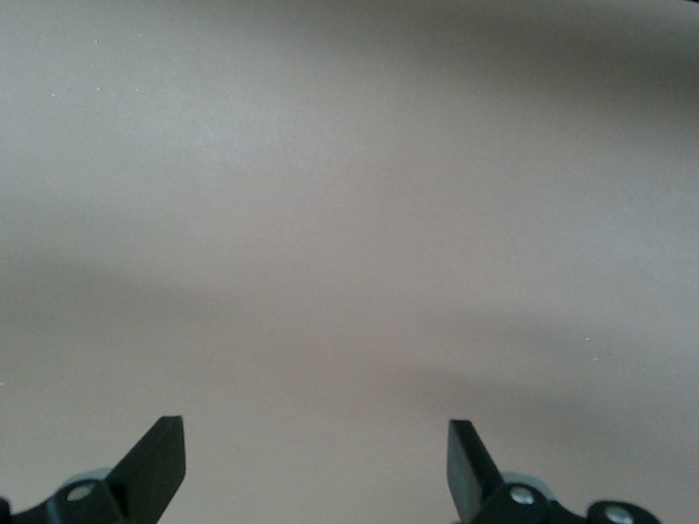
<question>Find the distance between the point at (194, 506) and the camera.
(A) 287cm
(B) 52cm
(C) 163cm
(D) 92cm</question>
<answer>B</answer>
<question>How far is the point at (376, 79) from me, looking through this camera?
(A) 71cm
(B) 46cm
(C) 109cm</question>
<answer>B</answer>
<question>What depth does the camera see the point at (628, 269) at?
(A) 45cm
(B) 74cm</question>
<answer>A</answer>
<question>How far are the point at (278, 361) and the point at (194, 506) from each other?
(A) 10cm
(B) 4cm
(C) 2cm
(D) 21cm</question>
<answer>D</answer>
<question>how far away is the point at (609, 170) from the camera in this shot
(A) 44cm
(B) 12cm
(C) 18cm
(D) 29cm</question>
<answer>A</answer>
